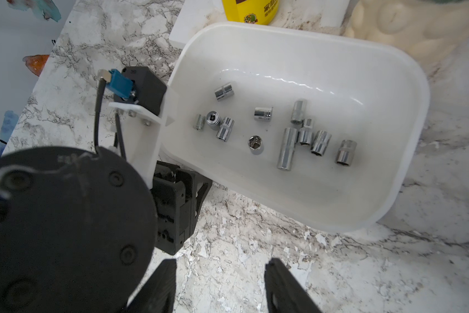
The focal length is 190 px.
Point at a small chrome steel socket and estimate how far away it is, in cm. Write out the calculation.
Position in the image: (346, 151)
Endpoints: (342, 165), (349, 139)
Apparent size = √((349 − 342)² + (165 − 139)²) = 27 px
True size ≈ 2.8 cm
Distance = focal length × true size ÷ apparent size = 190 × 2.8 ÷ 27 = 19.7 cm
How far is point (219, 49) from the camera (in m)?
0.239
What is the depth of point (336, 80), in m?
0.209
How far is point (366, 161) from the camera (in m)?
0.204
